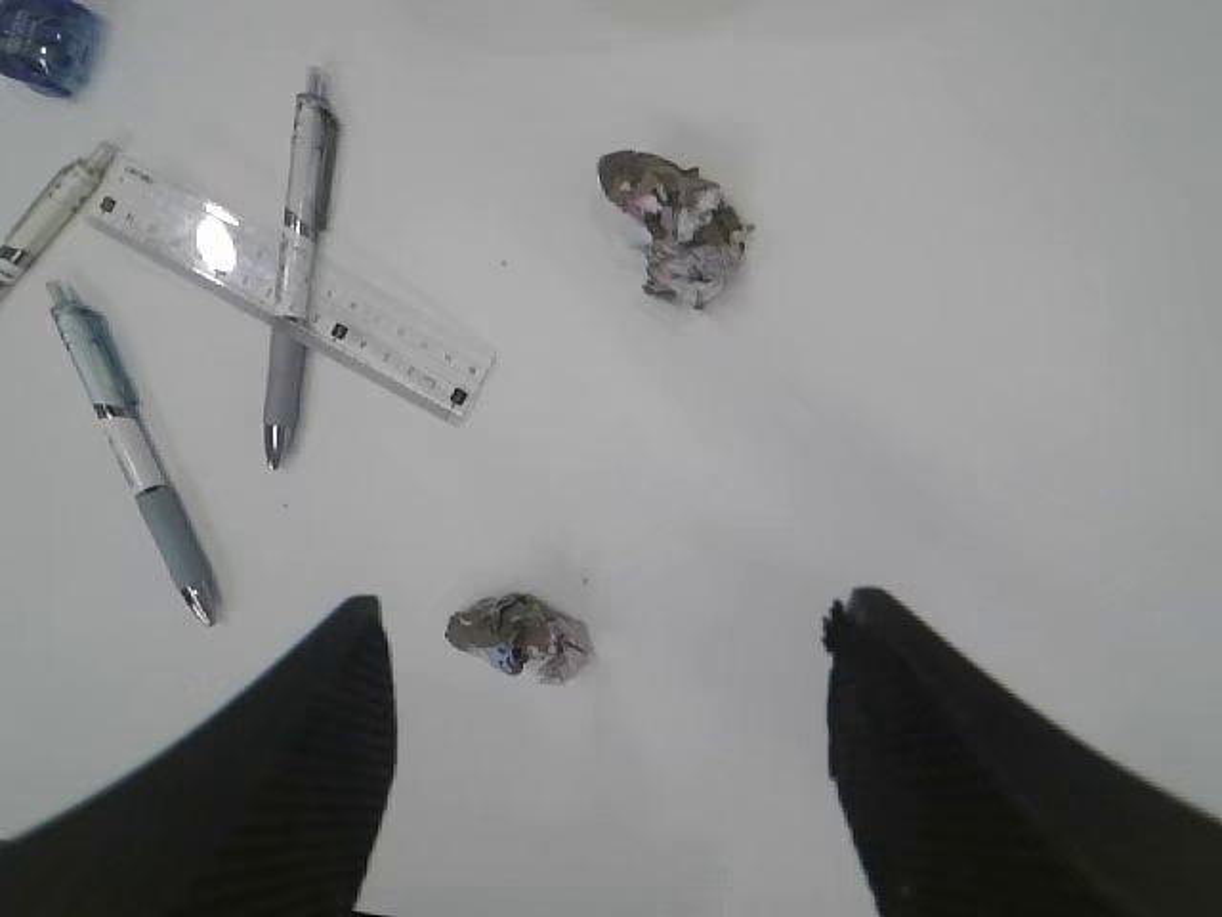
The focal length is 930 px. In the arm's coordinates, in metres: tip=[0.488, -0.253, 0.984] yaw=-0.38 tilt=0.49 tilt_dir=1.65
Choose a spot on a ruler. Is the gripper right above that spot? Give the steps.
Ruler: at (401, 344)
Spot straight below the gripper: (731, 500)
Offset right in the image ≈ -0.120 m
Offset up in the image ≈ 0.055 m
Image right, in the arm's axes = (cos(yaw), sin(yaw)) = (cos(-0.38), sin(-0.38)) = (0.929, -0.371)
Image up, in the arm's axes = (-sin(yaw), cos(yaw)) = (0.371, 0.929)
Move = offset right * image right + offset up * image up = -0.120 * (0.929, -0.371) + 0.055 * (0.371, 0.929) = (-0.091, 0.096) m
New position = tip + move = (0.488, -0.253) + (-0.091, 0.096) = (0.397, -0.157) m
Length of the move = sqrt((-0.091)^2 + 0.096^2) = 0.132 m
Lined up (within 0.02 m)? 0.132 >= 0.02, so no
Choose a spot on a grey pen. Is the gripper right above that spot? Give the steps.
Grey pen: at (83, 325)
Spot straight below the gripper: (731, 500)
Offset right in the image ≈ -0.250 m
Offset up in the image ≈ 0.066 m
Image right, in the arm's axes = (cos(yaw), sin(yaw)) = (cos(-0.38), sin(-0.38)) = (0.929, -0.371)
Image up, in the arm's axes = (-sin(yaw), cos(yaw)) = (0.371, 0.929)
Move = offset right * image right + offset up * image up = -0.250 * (0.929, -0.371) + 0.066 * (0.371, 0.929) = (-0.208, 0.154) m
New position = tip + move = (0.488, -0.253) + (-0.208, 0.154) = (0.280, -0.099) m
Length of the move = sqrt((-0.208)^2 + 0.154^2) = 0.259 m
Lined up (within 0.02 m)? 0.259 >= 0.02, so no
